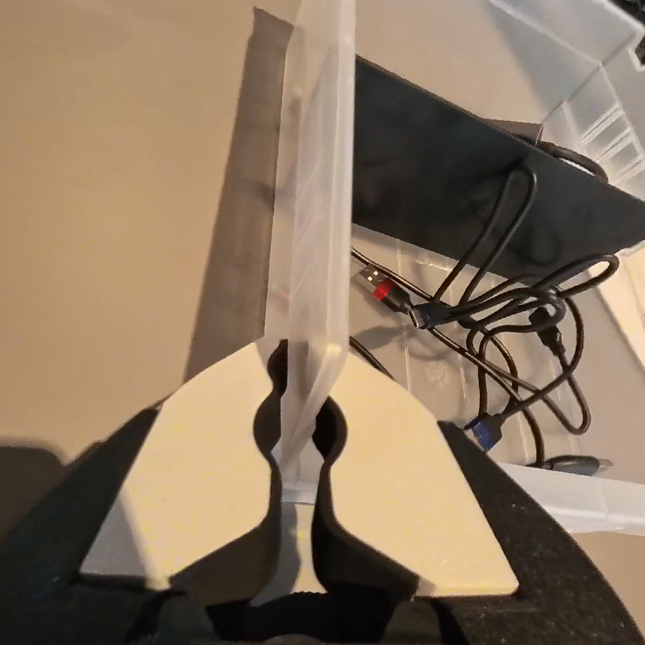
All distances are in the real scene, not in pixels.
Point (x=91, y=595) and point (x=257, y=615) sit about 11 cm from each other.
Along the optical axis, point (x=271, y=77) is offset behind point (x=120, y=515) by 23 cm.
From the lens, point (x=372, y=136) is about 21 cm away.
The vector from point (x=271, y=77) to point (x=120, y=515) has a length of 29 cm.
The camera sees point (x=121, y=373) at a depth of 17 cm.
